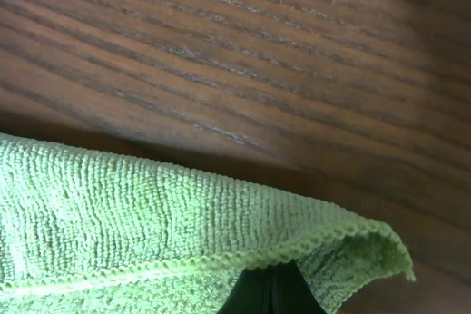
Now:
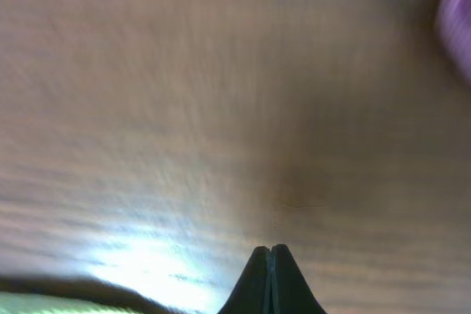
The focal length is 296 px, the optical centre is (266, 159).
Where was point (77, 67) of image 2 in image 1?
out of view
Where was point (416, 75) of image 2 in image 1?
out of view
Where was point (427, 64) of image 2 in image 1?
out of view
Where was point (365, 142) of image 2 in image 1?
out of view
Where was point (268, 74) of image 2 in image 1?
out of view
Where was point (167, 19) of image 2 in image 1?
out of view
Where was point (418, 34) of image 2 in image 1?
out of view
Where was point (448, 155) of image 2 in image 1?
out of view
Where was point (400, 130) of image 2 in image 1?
out of view
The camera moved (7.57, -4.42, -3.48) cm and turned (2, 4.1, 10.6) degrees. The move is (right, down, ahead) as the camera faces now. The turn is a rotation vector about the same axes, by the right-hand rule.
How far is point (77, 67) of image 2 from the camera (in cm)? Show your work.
Same point in image 1: out of view, so can't triangulate
Estimated depth ≈ 13.1 cm
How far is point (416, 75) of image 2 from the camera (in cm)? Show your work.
Same point in image 1: out of view, so can't triangulate
Estimated depth ≈ 13.3 cm
